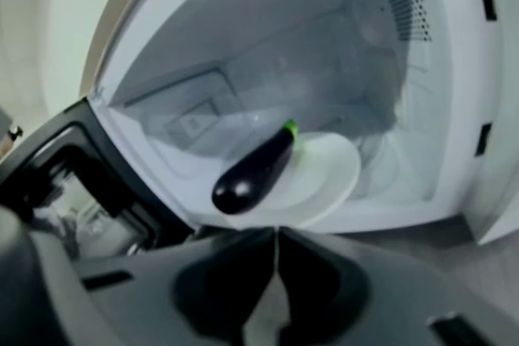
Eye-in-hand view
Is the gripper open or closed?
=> The gripper looks closed or nearly closed, with its two dark fingers close together.
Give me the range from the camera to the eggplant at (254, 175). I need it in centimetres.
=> 14.4
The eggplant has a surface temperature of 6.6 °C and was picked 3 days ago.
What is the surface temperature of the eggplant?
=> The eggplant's surface temperature is 6.6 °C.
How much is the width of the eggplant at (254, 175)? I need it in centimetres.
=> 3.8
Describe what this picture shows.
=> A dark purple eggplant with a green stem rests on a white plate inside an open microwave-like appliance, with a dark gripper in the foreground.
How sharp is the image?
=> The image is somewhat blurry and lacks fine detail.
